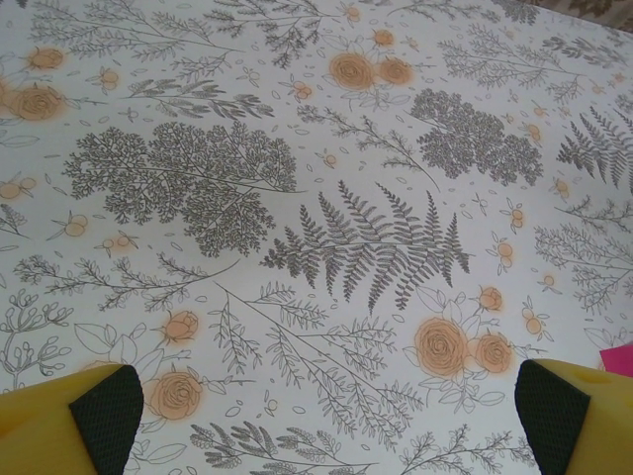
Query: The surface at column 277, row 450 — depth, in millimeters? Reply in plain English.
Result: From where the picture was taken, the surface at column 277, row 450 is about 226 mm away.
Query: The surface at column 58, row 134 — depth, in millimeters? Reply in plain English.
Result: From where the picture was taken, the surface at column 58, row 134 is about 262 mm away.
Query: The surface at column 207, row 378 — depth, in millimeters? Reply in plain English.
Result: From where the picture was taken, the surface at column 207, row 378 is about 231 mm away.
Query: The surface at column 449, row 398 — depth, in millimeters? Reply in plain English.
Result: From where the picture was taken, the surface at column 449, row 398 is about 258 mm away.
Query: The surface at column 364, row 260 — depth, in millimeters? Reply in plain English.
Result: From where the picture was taken, the surface at column 364, row 260 is about 279 mm away.
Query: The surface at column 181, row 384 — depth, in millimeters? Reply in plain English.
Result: From where the picture was taken, the surface at column 181, row 384 is about 227 mm away.
